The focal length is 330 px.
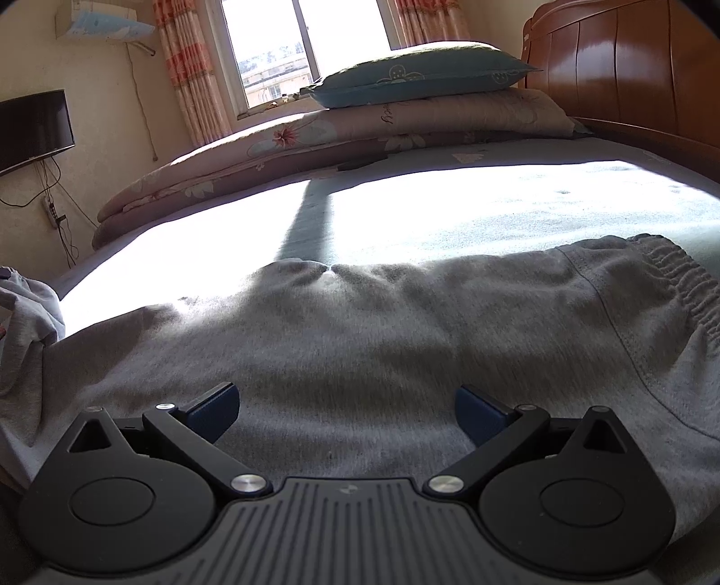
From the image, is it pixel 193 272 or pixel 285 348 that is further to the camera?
pixel 193 272

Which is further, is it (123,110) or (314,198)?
(123,110)

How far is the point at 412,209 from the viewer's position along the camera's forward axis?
0.395 meters

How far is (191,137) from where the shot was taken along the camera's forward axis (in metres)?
2.323

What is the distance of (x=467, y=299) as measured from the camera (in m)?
0.186

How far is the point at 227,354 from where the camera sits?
21.4cm

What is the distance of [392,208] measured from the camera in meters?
0.421

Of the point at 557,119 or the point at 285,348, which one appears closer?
the point at 285,348

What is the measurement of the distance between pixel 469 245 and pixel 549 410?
189 mm

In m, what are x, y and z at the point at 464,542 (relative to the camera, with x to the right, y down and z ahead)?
(0.018, 0.036, 0.041)

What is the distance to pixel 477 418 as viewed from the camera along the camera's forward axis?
0.104m

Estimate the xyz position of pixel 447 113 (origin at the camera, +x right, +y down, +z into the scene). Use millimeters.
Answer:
(283, -563, 814)

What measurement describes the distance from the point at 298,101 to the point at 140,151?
1289mm

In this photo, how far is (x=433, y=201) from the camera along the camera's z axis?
1.345ft

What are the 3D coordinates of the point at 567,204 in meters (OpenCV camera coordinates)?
(0.250, -0.121, 0.312)

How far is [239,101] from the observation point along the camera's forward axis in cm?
226.8

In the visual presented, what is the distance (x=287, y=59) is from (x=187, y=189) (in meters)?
1.866

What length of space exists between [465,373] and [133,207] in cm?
143.6

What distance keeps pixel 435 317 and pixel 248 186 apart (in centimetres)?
100.8

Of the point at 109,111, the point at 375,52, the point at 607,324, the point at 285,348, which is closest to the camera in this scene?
the point at 607,324

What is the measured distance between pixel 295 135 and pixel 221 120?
5.814 feet

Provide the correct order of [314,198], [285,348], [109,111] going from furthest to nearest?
[109,111] > [314,198] > [285,348]

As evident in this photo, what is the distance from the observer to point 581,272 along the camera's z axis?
161 mm
